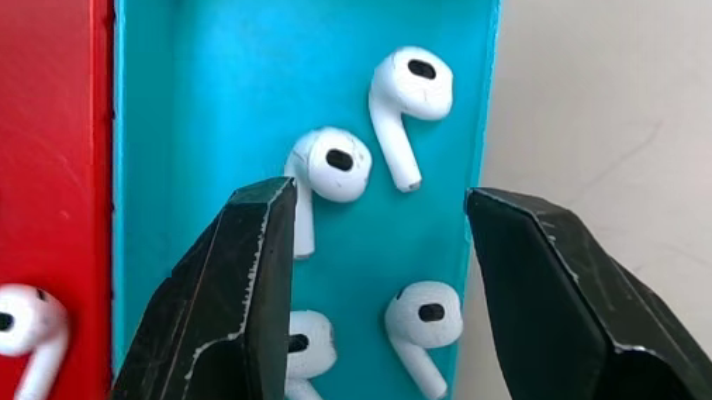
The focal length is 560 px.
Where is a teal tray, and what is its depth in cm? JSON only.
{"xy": [241, 10], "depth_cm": 12.5}
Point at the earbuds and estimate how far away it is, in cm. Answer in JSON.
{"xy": [408, 110], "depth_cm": 12.2}
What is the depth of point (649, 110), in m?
0.132
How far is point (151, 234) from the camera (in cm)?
11.8
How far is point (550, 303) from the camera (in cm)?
7.2
